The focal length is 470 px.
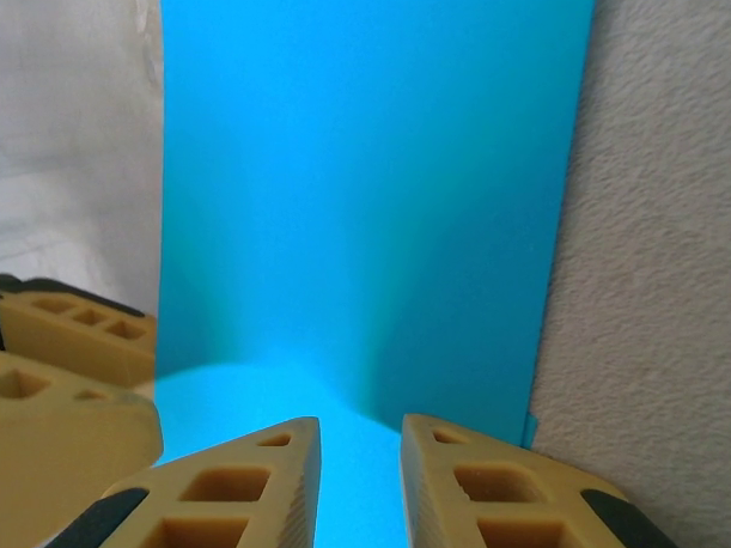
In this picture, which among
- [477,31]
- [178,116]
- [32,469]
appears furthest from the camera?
[178,116]

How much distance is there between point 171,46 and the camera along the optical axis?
0.107 metres

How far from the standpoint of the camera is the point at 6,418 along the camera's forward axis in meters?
0.088

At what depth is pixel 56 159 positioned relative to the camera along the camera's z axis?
20.3cm

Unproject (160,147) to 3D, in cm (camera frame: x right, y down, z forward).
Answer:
(-5.8, -3.6, 13.1)

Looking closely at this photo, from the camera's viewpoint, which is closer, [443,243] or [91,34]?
[443,243]

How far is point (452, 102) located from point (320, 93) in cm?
2.7

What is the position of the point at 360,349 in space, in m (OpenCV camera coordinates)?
(-0.001, 0.015, 0.095)

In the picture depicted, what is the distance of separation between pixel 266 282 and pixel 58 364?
0.240 ft

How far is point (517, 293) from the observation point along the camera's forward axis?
6.8 centimetres

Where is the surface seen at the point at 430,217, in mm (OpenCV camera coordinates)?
(10, -9, 74)

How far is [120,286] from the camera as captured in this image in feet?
0.638

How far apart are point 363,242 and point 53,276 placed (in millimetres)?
271

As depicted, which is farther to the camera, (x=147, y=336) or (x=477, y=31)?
(x=147, y=336)

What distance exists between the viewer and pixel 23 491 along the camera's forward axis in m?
0.091

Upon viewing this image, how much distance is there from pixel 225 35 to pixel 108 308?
9.7 centimetres

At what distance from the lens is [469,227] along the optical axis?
70 millimetres

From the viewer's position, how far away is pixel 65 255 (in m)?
0.244

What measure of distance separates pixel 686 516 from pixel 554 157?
0.049 metres

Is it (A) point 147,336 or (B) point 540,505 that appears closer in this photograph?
(B) point 540,505

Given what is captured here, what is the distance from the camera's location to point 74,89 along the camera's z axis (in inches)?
6.43

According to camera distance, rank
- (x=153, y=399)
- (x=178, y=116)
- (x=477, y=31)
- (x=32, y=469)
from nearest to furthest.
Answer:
(x=477, y=31) < (x=32, y=469) < (x=178, y=116) < (x=153, y=399)
